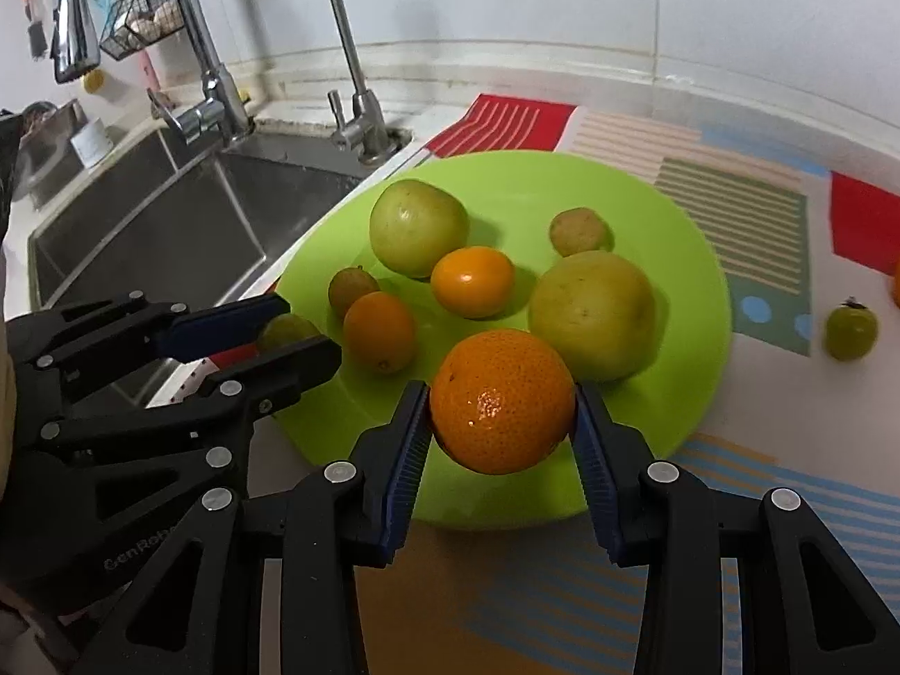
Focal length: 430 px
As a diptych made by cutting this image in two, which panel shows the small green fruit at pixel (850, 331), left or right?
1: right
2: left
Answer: 1
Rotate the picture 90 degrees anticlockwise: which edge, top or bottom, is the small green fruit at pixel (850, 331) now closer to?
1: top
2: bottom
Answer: 1
